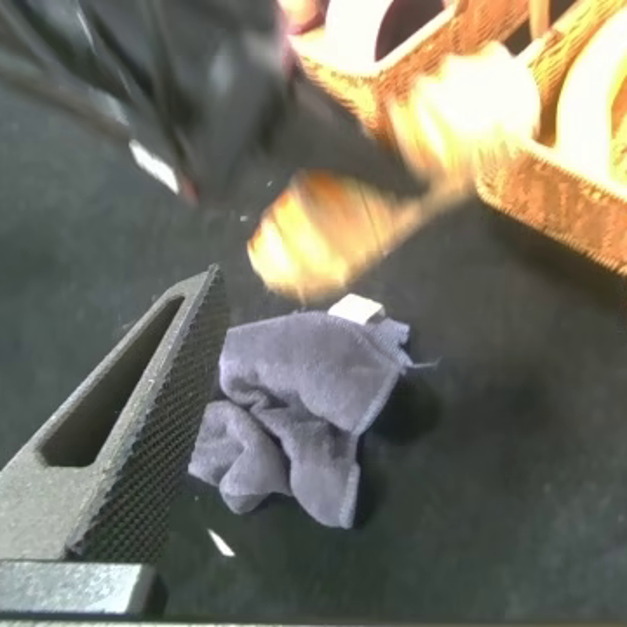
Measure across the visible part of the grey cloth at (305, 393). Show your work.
True span ≈ 9.7 cm
Edges: (278, 491), (328, 316)
Span in the image = √((328 − 278)² + (491 − 316)²) = 182 px
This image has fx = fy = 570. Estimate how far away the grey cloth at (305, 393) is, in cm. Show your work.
Depth = focal length × true span ÷ span in the image = 570 × 9.7 ÷ 182 = 30.4 cm
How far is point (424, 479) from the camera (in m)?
0.309
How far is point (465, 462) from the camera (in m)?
0.311
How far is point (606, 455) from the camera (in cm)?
29.9
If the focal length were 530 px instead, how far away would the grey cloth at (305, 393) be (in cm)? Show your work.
Depth = focal length × true span ÷ span in the image = 530 × 9.7 ÷ 182 = 28.2 cm
